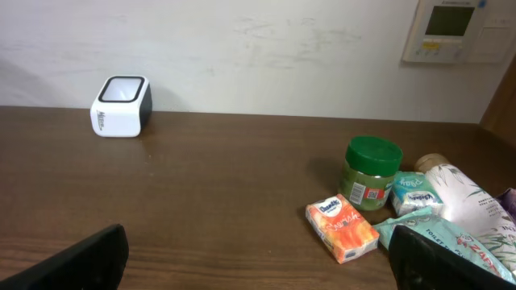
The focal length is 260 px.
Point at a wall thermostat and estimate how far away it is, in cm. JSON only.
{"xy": [454, 30], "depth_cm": 52.3}
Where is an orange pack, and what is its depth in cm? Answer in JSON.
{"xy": [341, 228], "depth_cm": 29.3}
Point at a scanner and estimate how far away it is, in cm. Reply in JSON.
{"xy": [121, 105], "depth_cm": 48.4}
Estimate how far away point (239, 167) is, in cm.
43.2
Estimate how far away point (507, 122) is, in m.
0.567
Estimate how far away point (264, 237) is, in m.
0.310
